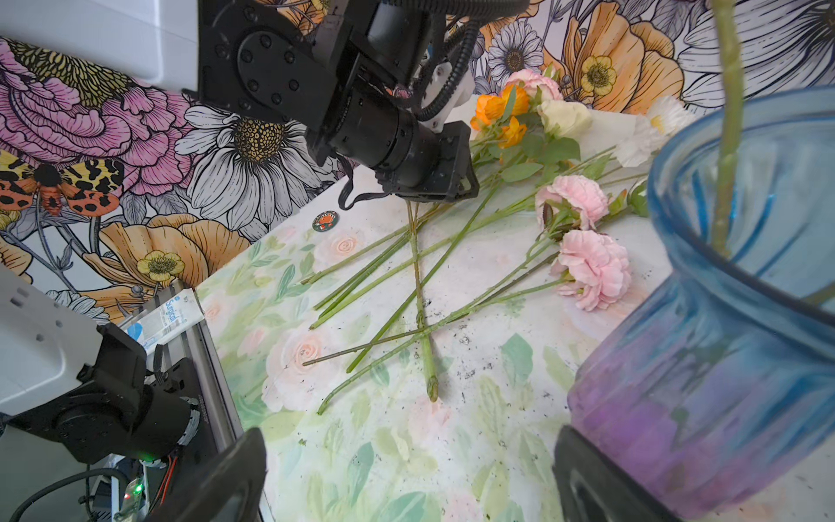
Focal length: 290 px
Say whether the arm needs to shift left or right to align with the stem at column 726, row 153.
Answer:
right
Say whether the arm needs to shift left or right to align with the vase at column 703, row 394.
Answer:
right
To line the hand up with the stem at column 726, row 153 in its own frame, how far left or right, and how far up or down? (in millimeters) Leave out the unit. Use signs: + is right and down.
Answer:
(114, -78)
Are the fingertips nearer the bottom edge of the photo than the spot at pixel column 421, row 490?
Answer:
nope
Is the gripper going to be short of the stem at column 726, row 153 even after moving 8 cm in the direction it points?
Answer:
nope
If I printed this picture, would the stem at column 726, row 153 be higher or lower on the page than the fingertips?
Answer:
higher
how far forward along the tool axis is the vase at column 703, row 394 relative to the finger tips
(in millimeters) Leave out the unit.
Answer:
21
